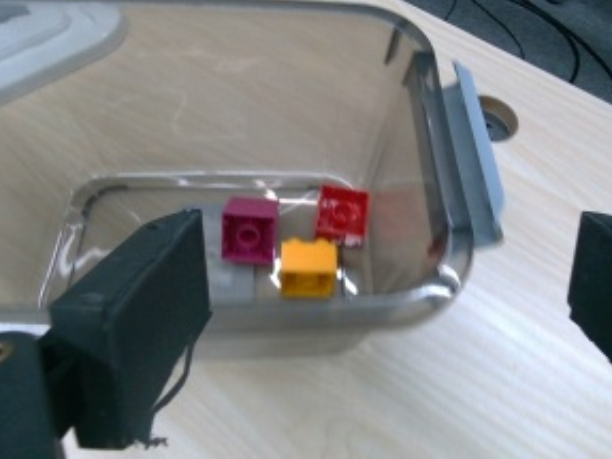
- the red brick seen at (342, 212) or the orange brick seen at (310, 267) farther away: The red brick
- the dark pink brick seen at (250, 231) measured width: 34 millimetres
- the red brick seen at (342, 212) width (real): 32 millimetres
